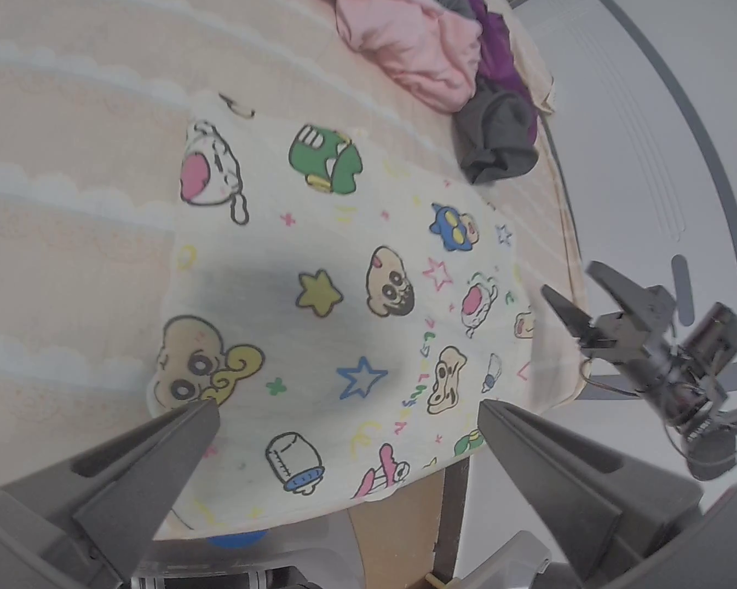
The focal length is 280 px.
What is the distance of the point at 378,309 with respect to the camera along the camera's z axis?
15.5 cm

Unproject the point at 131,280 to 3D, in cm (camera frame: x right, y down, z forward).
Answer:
(-10.7, -0.4, 10.3)

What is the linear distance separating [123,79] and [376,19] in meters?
0.222

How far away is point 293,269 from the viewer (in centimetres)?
13.2

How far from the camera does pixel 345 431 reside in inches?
5.49

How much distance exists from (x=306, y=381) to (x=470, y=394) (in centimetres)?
14.2

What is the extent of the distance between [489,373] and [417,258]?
12.4 centimetres

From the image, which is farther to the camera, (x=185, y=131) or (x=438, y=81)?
(x=438, y=81)

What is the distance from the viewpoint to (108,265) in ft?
0.316

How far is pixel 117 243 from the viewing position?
0.100 m

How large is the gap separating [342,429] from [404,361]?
50mm

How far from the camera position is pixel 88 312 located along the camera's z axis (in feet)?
0.292

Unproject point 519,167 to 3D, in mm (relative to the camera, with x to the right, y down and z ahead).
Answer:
(179, -144, 290)

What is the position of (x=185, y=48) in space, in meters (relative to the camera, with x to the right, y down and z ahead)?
(-0.113, -0.154, 0.117)

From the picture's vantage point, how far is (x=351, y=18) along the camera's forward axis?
0.637ft

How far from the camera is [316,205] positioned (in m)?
0.145

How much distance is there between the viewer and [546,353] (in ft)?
1.485

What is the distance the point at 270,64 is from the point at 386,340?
206mm

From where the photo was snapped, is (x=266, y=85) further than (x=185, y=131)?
Yes

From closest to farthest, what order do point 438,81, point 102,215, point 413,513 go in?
point 102,215 → point 438,81 → point 413,513

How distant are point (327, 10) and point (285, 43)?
9.8 centimetres

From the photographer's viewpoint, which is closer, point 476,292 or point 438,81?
point 476,292

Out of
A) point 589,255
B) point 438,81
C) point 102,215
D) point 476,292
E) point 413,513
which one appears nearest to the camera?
point 102,215
